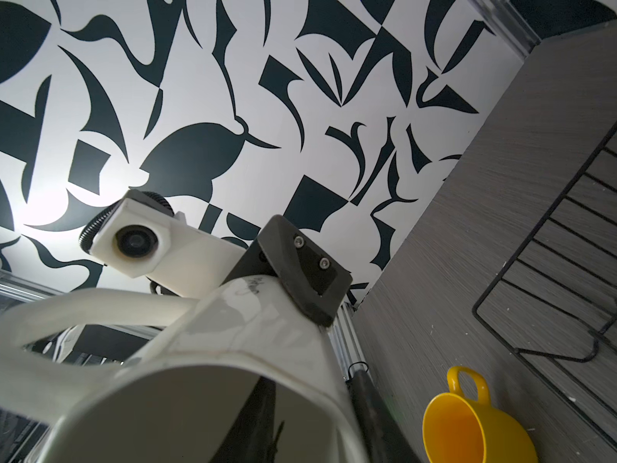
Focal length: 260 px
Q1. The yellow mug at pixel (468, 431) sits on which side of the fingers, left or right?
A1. right

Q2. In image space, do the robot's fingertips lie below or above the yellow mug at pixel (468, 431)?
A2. above

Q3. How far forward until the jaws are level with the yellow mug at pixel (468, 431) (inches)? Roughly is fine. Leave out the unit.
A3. 5

